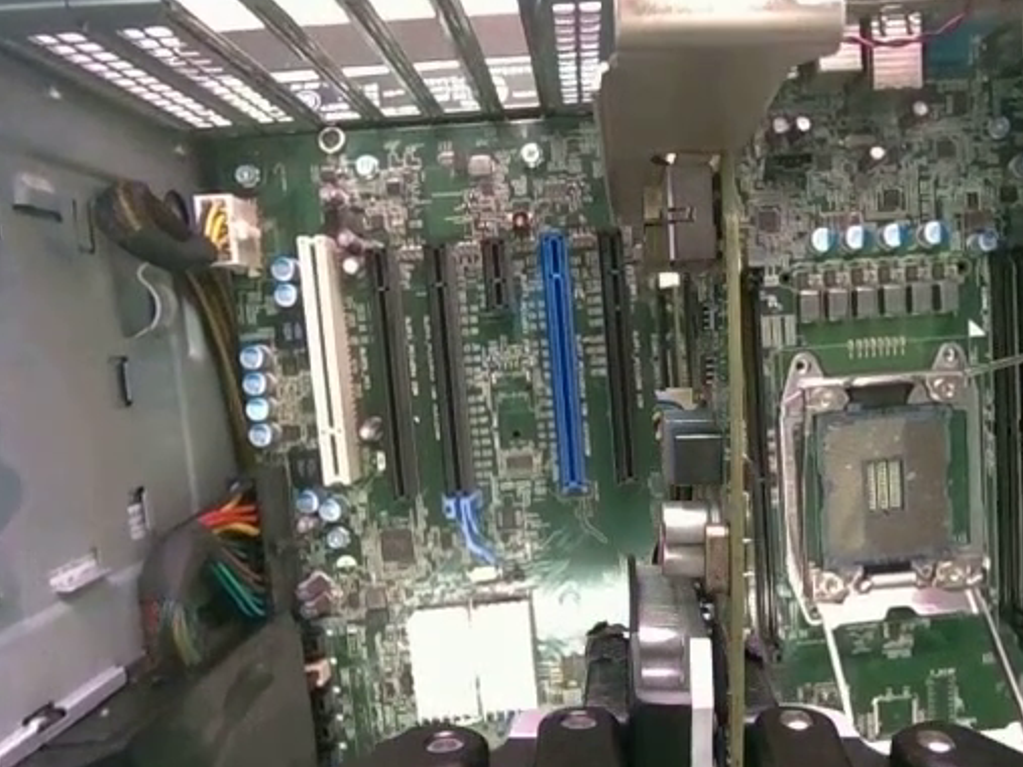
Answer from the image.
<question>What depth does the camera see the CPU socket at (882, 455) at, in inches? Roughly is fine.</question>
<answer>Around 12 in.</answer>
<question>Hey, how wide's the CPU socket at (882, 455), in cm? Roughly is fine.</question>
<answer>Around 8 cm.</answer>
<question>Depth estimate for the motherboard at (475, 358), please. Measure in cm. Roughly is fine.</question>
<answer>Around 29 cm.</answer>
